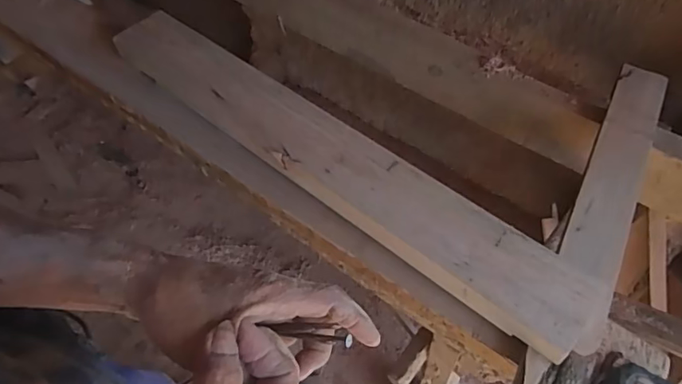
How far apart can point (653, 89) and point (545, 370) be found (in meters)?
0.55

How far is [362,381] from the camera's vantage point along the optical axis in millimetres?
1276

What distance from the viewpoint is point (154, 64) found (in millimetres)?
923

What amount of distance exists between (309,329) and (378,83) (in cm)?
138.7

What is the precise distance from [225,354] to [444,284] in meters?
0.43

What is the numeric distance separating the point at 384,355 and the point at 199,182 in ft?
2.64

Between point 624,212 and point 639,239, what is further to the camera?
point 639,239

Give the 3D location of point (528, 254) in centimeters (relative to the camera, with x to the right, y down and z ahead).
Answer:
(24.4, 8.1, 64.0)

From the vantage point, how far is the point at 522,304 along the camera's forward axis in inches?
23.76

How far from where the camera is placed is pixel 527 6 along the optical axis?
1.10m

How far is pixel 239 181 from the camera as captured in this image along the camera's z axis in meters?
0.81

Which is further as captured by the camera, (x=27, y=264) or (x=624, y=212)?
(x=624, y=212)

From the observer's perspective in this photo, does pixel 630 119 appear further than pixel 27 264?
Yes

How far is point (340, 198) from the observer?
70.7cm

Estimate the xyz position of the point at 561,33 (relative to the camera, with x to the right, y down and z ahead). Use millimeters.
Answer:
(492, -353, 1089)

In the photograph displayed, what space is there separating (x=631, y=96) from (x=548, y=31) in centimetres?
32.5

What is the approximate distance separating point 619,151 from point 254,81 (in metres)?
0.61

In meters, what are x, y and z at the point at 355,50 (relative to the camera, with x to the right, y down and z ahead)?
(0.033, -0.312, 1.100)

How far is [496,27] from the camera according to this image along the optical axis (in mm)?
1169

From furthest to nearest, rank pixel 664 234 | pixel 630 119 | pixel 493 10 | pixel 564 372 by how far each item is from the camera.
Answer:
pixel 493 10
pixel 664 234
pixel 630 119
pixel 564 372

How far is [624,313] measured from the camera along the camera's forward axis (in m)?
0.73

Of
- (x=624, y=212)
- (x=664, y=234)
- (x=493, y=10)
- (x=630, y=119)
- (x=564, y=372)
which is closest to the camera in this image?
(x=564, y=372)

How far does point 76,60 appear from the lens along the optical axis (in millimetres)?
973
